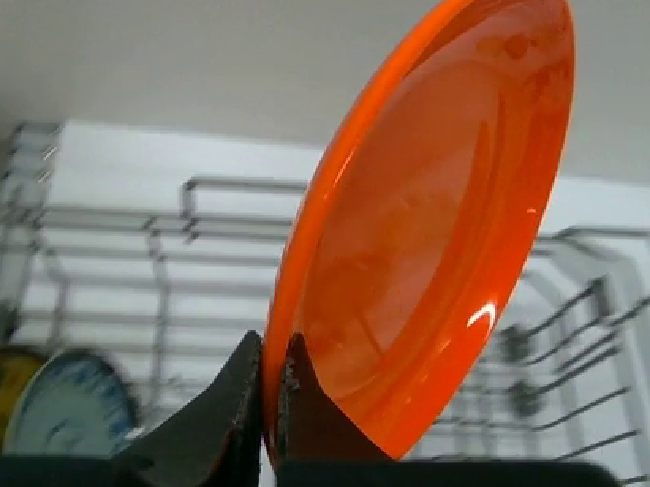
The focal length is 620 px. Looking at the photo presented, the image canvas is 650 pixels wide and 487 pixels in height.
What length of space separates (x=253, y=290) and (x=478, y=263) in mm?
379

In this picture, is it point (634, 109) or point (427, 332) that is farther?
point (634, 109)

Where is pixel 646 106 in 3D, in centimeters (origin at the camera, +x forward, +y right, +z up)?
(62.8, 31.6, 13.4)

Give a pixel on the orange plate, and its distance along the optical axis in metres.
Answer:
(426,204), 0.209 metres

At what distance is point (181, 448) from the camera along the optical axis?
0.079 m

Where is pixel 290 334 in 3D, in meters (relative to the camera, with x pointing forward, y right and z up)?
(0.122, -0.007, -0.018)

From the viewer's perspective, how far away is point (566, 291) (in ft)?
2.159

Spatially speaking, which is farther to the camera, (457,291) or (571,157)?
(571,157)

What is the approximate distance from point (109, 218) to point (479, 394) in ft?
1.273

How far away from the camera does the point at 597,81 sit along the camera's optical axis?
597 mm

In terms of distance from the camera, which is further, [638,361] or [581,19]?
[638,361]

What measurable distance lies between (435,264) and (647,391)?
1.660 ft

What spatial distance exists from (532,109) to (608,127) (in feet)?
1.649

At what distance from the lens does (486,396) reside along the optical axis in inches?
22.70

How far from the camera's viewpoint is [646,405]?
61.1 centimetres

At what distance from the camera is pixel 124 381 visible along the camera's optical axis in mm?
477

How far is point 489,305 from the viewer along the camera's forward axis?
0.763 feet

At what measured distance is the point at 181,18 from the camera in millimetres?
522
